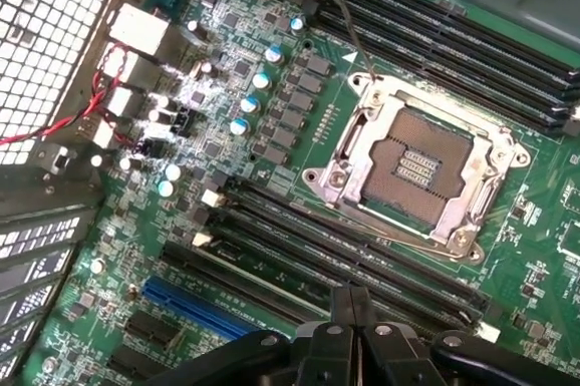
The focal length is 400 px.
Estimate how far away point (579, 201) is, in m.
0.203
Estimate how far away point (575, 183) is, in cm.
20.4
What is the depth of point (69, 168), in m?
0.198
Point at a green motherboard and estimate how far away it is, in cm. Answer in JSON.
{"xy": [552, 278], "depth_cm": 20.3}
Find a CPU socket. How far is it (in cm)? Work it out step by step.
Pixel: (415, 170)
Endpoints: (343, 133), (491, 205)
Size in pixels = √((491 - 343)² + (205 - 133)²) = 165 px
Physical size ≈ 8.4 cm
Depth = focal length · physical size / size in pixels = 400 · 8.4 / 165 = 20.4 cm
